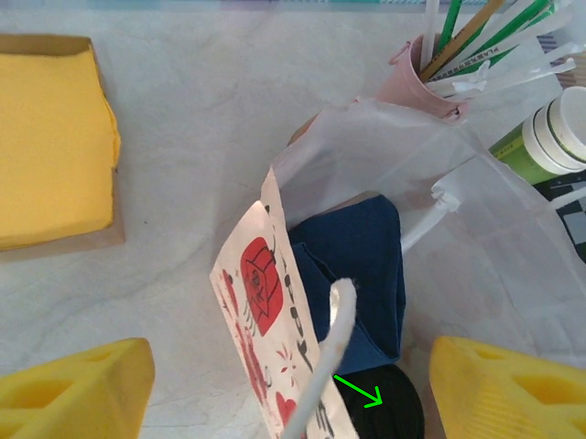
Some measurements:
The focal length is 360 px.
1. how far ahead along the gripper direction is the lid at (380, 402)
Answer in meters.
Moving straight along its axis, the tool tip reaches the level of the lid at (380, 402) after 0.10 m.
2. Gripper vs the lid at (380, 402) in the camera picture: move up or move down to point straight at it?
Seen from the hand camera, aiming at the lid at (380, 402) calls for a shift down.
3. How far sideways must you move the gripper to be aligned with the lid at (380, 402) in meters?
The left-right offset of the lid at (380, 402) with respect to the end effector is 0.07 m to the right.
